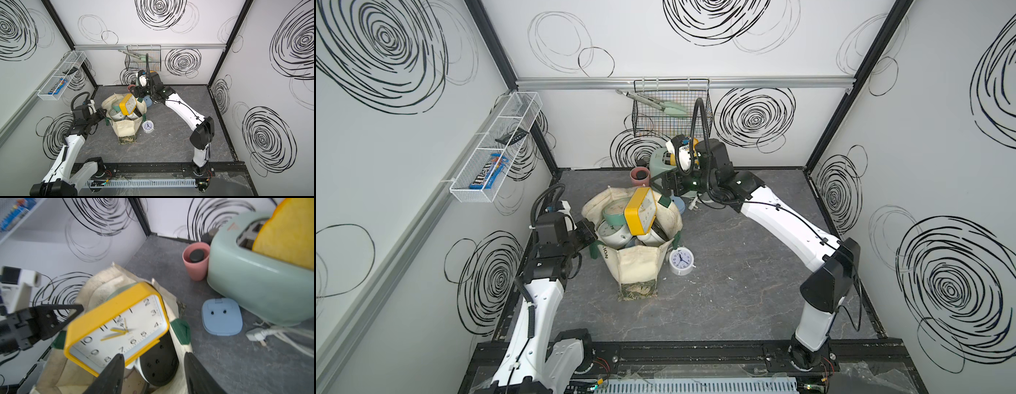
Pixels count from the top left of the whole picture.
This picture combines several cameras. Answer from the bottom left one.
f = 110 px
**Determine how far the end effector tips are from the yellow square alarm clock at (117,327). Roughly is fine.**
8 cm

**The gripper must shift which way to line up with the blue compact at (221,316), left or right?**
right

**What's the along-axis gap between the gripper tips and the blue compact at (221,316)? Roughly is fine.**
17 cm

